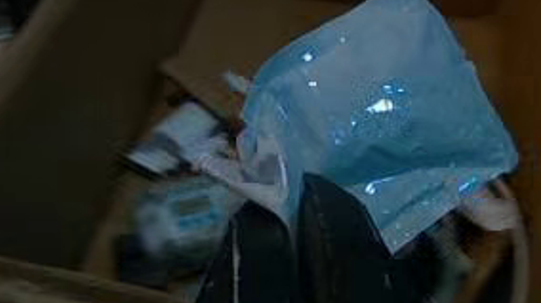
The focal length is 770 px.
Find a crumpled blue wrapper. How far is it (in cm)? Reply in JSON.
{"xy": [383, 113], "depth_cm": 12.6}
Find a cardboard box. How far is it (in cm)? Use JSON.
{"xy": [58, 58], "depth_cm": 45.3}
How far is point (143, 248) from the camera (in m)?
0.51
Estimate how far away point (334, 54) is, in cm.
13.2
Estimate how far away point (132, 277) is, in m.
0.50
